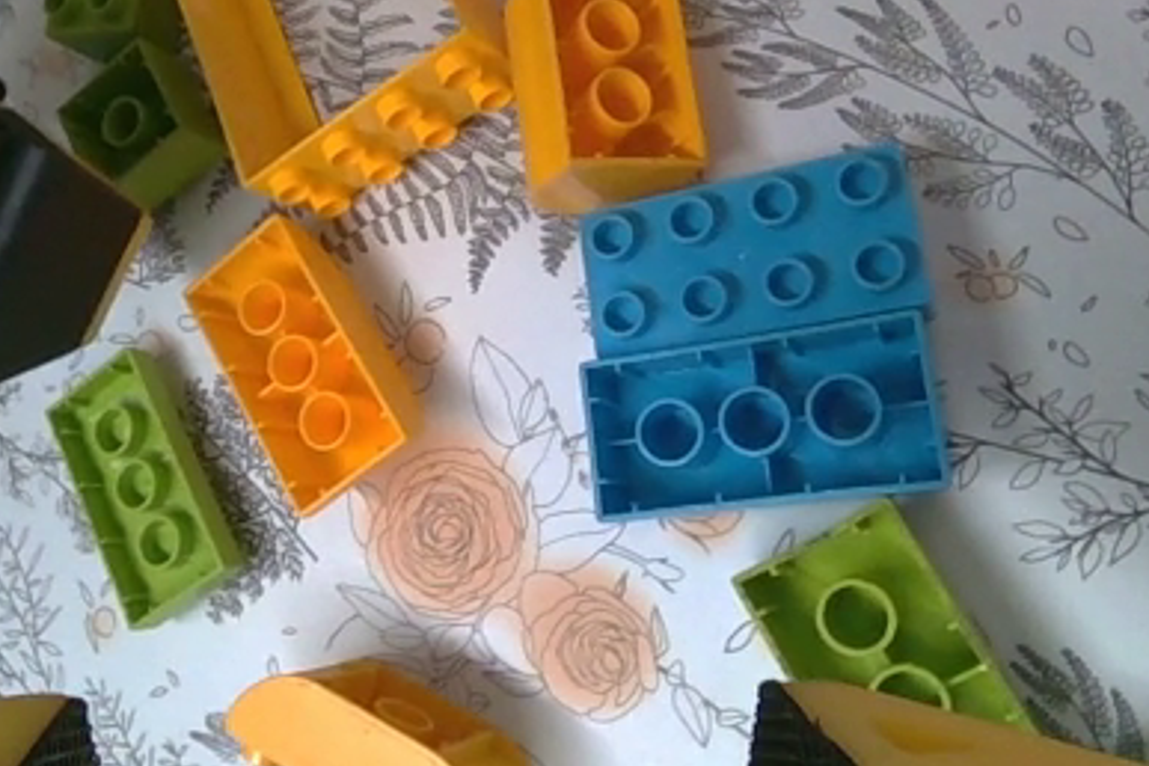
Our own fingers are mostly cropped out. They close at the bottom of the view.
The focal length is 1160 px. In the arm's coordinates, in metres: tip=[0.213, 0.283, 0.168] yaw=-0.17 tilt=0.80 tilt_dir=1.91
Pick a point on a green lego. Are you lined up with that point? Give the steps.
Green lego: at (859, 613)
Going straight down, the gripper lands at: (749, 651)
Error right in the image ≈ 0.019 m
Error up in the image ≈ 0.006 m
Image right, in the arm's axes = (cos(yaw), sin(yaw)) = (cos(-0.17), sin(-0.17)) = (0.986, -0.169)
Image up, in the arm's axes = (-sin(yaw), cos(yaw)) = (0.169, 0.986)
Move = error right × image right + error up × image up = 0.019 × (0.986, -0.169) + 0.006 × (0.169, 0.986) = (0.020, 0.003) m
Target = tip + move = (0.213, 0.283) + (0.020, 0.003) = (0.233, 0.286) m
Distance to move = √(0.020² + 0.003²) = 0.02022 m
Lined up (within 0.02 m)? 0.02022 ≥ 0.02, so no
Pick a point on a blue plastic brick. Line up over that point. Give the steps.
Blue plastic brick: at (806, 244)
Going straight down, the gripper lands at: (749, 651)
Error right in the image ≈ 0.017 m
Error up in the image ≈ 0.074 m
Image right, in the arm's axes = (cos(yaw), sin(yaw)) = (cos(-0.17), sin(-0.17)) = (0.986, -0.169)
Image up, in the arm's axes = (-sin(yaw), cos(yaw)) = (0.169, 0.986)
Move = error right × image right + error up × image up = 0.017 × (0.986, -0.169) + 0.074 × (0.169, 0.986) = (0.029, 0.070) m
Target = tip + move = (0.213, 0.283) + (0.029, 0.070) = (0.242, 0.353) m
Distance to move = √(0.029² + 0.070²) = 0.076 m
Lined up already (within 0.02 m)? 0.076 ≥ 0.02, so no
